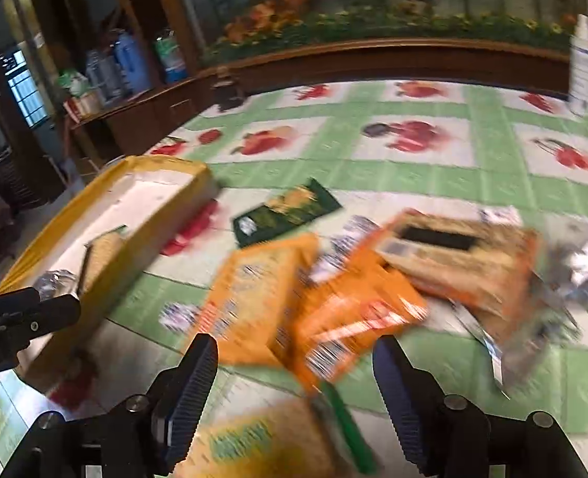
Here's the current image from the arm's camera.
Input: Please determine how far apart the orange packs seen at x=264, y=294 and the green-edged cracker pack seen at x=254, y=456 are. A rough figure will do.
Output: 10 cm.
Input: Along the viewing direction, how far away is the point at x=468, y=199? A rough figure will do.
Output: 26 cm.
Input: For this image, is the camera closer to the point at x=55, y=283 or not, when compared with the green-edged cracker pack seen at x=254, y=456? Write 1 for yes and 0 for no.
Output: 0
